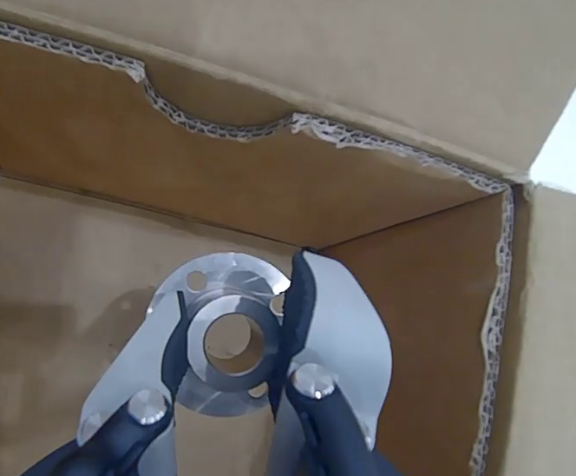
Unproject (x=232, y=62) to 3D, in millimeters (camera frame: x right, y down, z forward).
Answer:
(-19, -54, 136)

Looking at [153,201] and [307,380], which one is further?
[153,201]

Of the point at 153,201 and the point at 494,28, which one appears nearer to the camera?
the point at 494,28

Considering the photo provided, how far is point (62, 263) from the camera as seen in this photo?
237mm

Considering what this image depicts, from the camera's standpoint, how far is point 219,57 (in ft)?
0.44

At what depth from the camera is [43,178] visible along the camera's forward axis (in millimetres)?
231

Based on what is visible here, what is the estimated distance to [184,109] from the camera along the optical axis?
0.500 feet

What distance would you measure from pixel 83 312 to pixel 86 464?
0.20 meters

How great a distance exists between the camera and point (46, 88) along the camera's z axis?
138 millimetres

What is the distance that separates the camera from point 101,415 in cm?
8.0

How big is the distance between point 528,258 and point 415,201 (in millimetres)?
51

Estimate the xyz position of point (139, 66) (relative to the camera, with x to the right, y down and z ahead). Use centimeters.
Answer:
(-4.7, -5.4, 13.0)

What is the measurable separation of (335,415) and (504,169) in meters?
0.13

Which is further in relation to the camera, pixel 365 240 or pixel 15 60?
pixel 365 240

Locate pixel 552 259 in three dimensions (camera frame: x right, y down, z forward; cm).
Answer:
(9.4, 0.8, 16.6)

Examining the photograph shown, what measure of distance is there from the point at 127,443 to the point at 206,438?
204mm

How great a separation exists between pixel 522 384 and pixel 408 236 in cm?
8.9

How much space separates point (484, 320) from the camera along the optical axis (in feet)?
0.54

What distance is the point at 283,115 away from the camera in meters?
0.15

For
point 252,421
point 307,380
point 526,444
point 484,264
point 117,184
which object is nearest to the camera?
point 307,380

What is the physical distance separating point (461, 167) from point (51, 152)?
0.597 ft

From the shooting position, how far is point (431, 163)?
0.539 feet

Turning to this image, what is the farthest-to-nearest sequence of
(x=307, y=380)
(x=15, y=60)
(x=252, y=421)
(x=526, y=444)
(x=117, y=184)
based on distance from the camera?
(x=252, y=421) → (x=117, y=184) → (x=526, y=444) → (x=15, y=60) → (x=307, y=380)
